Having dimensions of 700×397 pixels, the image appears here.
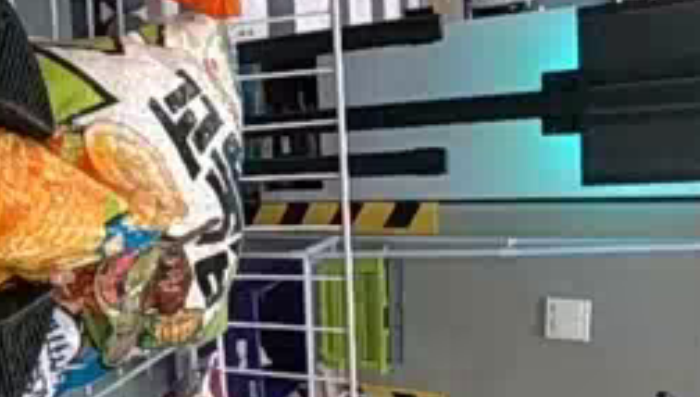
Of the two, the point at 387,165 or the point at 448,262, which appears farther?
the point at 448,262

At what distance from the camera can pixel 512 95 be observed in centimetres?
114.1

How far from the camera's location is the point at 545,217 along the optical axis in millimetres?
1894

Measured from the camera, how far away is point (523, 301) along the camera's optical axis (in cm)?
193.6

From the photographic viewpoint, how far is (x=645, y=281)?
6.049 ft

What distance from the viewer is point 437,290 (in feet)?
6.568

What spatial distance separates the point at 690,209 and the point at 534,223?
0.394 meters

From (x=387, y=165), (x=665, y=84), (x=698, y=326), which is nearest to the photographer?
(x=665, y=84)

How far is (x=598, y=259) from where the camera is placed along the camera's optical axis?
6.133 ft

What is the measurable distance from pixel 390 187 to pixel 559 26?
0.682m

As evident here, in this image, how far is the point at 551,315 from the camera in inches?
75.56

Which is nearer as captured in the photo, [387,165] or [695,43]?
[695,43]

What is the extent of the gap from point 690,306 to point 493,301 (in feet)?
1.704

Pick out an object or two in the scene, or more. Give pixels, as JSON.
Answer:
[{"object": "green snack bag", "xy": [6, 201]}]

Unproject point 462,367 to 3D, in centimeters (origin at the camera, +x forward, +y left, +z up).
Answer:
(200.6, -35.5, -54.9)

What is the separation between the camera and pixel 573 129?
1142 millimetres

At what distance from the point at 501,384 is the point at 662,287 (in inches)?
21.44

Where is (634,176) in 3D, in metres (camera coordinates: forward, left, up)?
(1.220, -0.528, 0.041)
